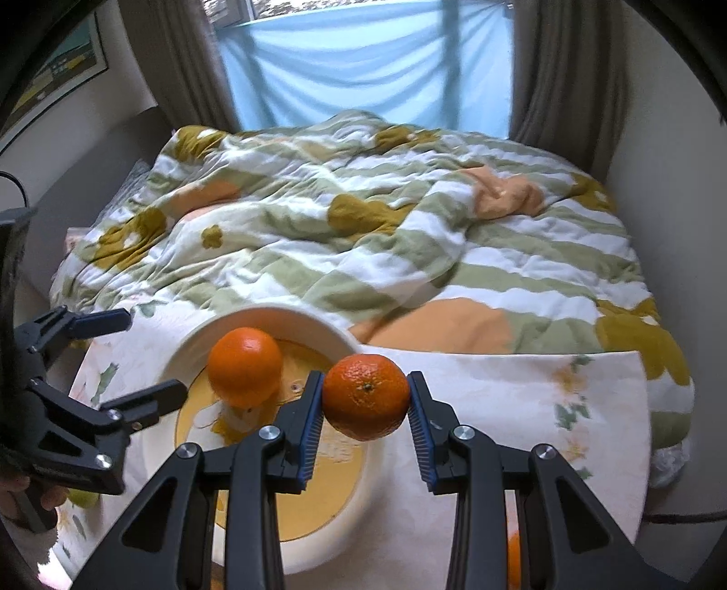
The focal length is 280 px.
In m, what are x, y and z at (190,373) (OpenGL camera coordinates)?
(-0.151, -0.055, -0.206)

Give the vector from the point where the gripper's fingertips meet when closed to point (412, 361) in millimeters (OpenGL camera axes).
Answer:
(39, -7, -99)

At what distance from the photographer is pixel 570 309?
355 mm

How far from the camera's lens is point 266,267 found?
541 millimetres

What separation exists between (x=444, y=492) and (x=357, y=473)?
0.115 meters

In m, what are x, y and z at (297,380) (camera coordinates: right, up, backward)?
(-0.050, -0.053, -0.203)

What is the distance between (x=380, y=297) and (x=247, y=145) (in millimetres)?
718

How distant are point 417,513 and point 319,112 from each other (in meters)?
1.466

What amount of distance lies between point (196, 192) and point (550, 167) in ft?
3.591

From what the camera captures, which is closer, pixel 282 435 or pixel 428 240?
pixel 282 435

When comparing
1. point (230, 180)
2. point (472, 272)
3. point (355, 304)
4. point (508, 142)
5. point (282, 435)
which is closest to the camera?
point (282, 435)

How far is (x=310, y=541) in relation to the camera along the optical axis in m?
0.127

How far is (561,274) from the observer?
44.6 cm

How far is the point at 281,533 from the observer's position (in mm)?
137

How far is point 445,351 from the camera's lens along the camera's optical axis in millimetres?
352

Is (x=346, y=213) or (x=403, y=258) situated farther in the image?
(x=346, y=213)

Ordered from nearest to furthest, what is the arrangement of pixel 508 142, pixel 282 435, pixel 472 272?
pixel 282 435
pixel 472 272
pixel 508 142

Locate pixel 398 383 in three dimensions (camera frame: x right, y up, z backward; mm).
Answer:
(13, -27, -101)

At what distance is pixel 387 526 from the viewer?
0.142 meters

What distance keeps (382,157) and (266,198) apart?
372 mm

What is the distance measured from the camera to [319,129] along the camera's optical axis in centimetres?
88.2

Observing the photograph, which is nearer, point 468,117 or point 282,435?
point 282,435

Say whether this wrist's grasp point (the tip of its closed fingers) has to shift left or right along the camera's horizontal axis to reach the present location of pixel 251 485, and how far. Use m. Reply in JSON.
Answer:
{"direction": "left", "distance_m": 0.027}

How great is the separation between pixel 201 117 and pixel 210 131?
0.429 meters

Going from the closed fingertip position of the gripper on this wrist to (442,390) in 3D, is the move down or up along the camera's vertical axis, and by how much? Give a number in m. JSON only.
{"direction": "down", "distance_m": 0.024}

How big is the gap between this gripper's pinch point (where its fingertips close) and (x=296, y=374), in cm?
9.4

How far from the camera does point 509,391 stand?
7.45 inches
